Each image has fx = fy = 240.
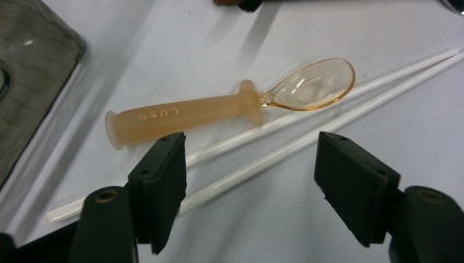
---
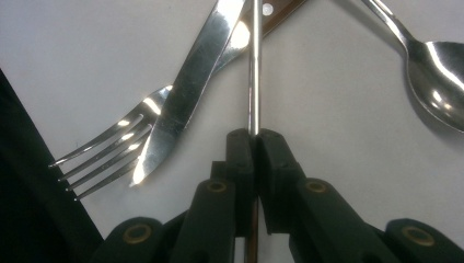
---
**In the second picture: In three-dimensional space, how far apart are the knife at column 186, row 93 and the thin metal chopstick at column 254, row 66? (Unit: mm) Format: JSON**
{"estimate_mm": 34}

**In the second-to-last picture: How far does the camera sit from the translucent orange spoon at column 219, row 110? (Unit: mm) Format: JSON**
{"estimate_mm": 128}

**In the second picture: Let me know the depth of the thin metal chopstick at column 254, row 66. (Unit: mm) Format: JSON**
{"estimate_mm": 112}

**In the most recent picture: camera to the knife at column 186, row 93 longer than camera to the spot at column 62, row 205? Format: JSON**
{"estimate": false}

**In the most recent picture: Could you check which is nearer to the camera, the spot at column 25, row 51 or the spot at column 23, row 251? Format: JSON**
{"estimate": "spot at column 25, row 51"}

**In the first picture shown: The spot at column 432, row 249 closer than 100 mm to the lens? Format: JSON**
{"estimate": true}

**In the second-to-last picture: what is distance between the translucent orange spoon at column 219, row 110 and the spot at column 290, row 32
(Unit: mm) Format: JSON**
{"estimate_mm": 66}

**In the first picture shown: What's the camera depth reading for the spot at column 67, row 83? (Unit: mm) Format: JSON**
{"estimate_mm": 136}

